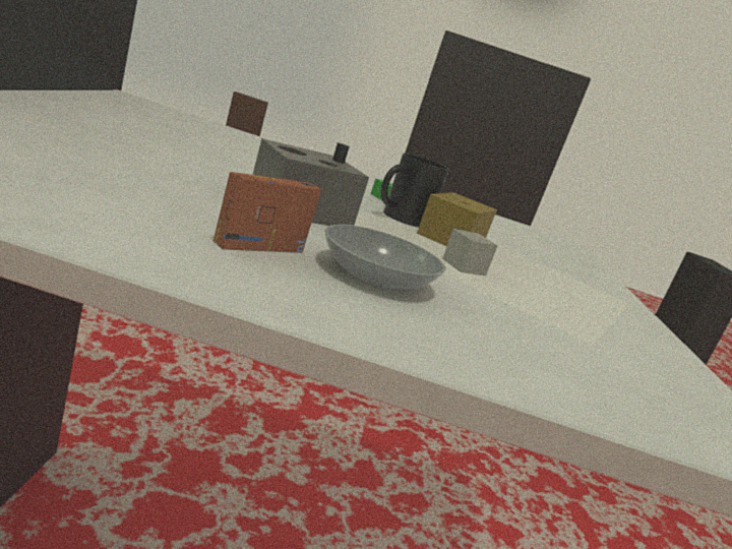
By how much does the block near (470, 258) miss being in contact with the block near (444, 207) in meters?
approximately 0.04 m

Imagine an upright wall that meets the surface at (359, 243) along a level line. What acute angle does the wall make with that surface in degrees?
approximately 42°

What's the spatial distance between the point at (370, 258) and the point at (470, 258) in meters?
approximately 0.14 m

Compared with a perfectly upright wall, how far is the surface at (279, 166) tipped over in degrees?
approximately 1°

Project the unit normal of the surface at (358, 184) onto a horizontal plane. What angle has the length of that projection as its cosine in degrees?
approximately 0°

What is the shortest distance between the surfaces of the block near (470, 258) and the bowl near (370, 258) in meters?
approximately 0.09 m

